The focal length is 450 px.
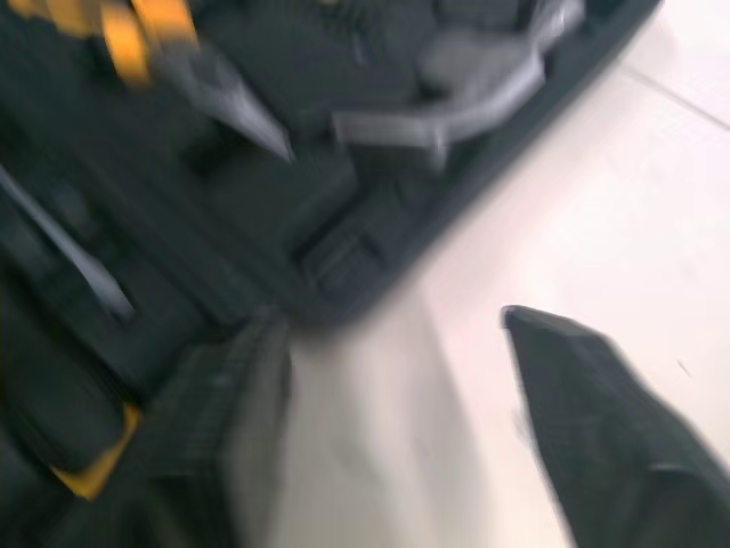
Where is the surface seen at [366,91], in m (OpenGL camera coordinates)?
(0.001, 0.065, -0.158)

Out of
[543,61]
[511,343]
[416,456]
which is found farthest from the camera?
[543,61]

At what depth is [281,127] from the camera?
155 mm

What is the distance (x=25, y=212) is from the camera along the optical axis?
0.144m

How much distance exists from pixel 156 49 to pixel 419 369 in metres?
0.148

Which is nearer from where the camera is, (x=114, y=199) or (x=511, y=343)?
(x=511, y=343)

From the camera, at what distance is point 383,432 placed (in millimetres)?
133

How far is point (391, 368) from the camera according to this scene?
140mm

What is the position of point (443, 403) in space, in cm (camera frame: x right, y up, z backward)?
(2.4, -3.9, -13.6)

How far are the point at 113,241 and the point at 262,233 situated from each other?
0.048 metres

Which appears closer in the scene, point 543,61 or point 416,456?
point 416,456

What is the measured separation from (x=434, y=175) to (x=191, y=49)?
101mm

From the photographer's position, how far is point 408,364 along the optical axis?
0.460 feet

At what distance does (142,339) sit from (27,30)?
132mm

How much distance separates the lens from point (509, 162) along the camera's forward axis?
15.6 cm

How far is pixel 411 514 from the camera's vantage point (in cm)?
12.4

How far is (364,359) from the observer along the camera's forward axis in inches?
5.54

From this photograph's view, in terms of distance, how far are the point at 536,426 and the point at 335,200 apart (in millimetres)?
91

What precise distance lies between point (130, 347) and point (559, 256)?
13.9 cm

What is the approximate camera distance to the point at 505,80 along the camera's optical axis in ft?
0.505

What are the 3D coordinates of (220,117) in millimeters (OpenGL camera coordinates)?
(-50, 55, -155)

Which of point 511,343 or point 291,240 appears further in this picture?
point 291,240

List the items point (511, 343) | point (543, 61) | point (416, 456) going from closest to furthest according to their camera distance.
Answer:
point (511, 343) → point (416, 456) → point (543, 61)
